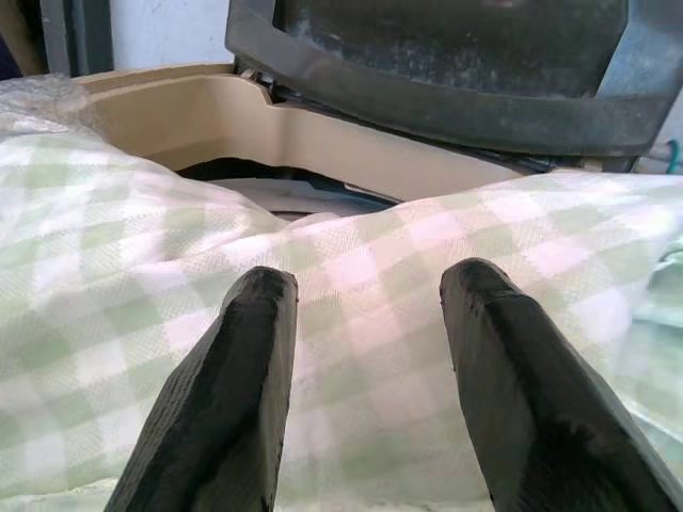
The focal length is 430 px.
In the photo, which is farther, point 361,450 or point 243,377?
point 361,450

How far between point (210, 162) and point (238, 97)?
3.06 inches

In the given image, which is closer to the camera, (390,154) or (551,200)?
(551,200)

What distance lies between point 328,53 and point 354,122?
0.238 ft

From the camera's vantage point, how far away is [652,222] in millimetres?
125

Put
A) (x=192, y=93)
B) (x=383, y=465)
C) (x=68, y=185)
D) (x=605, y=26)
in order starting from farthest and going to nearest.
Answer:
(x=192, y=93) > (x=605, y=26) > (x=68, y=185) > (x=383, y=465)

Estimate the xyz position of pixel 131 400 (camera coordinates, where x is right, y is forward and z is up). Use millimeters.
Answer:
(-63, 128, -45)

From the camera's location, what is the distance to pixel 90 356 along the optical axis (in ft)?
0.429

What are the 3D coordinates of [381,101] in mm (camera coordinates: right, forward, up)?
(38, 422, 147)

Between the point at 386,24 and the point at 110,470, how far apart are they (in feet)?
1.384

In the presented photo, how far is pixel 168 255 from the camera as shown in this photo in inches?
5.54

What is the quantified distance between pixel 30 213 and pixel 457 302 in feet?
0.546

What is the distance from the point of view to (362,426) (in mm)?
112

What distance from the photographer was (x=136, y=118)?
14.83 inches

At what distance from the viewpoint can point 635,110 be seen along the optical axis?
1.161ft

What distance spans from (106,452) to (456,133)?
0.369 metres

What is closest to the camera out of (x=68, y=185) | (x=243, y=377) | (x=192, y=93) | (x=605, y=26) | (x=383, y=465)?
(x=243, y=377)

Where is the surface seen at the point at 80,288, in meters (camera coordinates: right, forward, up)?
(-0.081, 0.132, -0.011)

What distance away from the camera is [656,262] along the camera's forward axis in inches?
4.63

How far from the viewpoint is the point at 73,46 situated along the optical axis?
724mm

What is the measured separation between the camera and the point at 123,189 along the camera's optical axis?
0.558 feet

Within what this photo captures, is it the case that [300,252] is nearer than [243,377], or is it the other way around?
[243,377]

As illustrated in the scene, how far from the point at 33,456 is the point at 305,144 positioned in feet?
1.306
